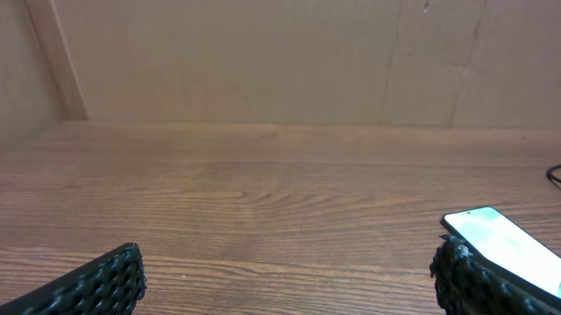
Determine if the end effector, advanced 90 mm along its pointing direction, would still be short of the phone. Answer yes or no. Yes.
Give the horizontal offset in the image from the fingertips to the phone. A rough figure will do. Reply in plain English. Something like 242 mm to the right.
